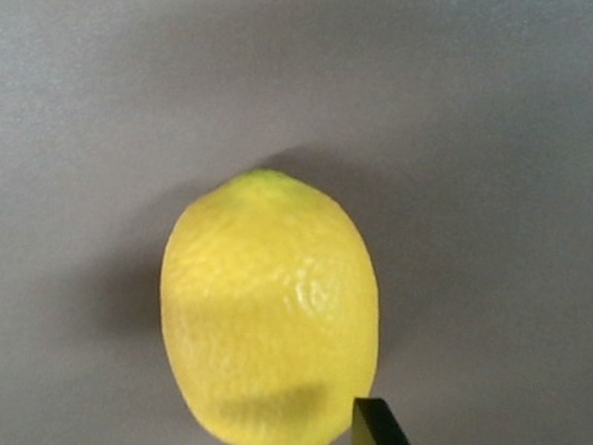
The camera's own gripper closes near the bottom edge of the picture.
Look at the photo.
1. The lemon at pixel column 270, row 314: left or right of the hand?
Right
